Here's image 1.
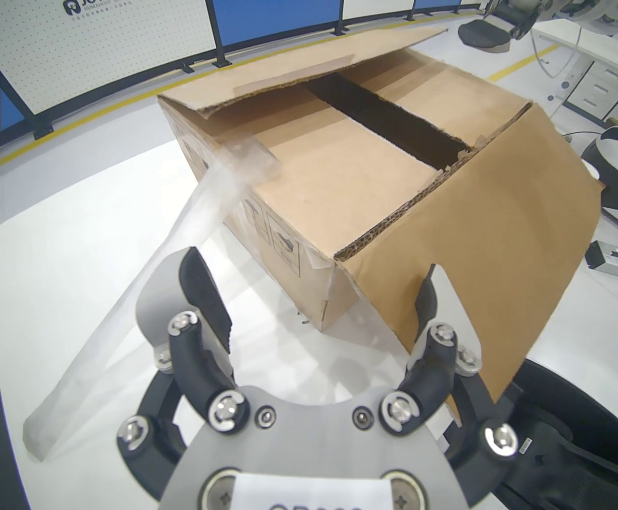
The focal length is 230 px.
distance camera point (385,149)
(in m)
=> 0.18m
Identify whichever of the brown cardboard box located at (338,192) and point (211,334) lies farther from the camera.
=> the brown cardboard box located at (338,192)
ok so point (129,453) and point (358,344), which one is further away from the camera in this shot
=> point (358,344)
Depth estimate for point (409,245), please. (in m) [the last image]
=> 0.14m
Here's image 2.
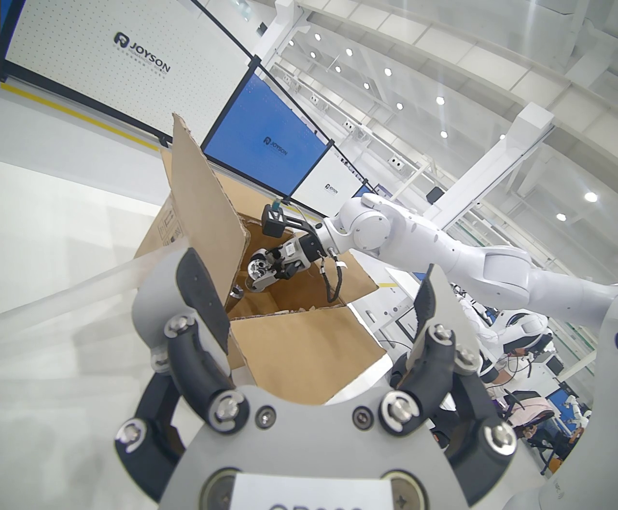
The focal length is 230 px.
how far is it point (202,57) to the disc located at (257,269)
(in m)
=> 2.29m
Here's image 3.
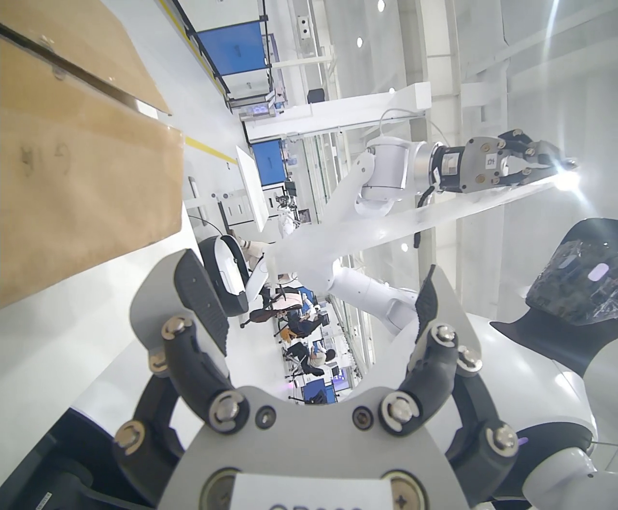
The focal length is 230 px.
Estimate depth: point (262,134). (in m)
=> 5.43m
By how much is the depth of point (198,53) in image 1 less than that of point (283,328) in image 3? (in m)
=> 3.09m
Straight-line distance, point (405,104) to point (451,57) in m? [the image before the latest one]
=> 1.46m
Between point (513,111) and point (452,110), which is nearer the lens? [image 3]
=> point (513,111)
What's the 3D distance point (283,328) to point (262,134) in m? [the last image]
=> 4.54m
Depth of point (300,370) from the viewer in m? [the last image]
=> 5.22m
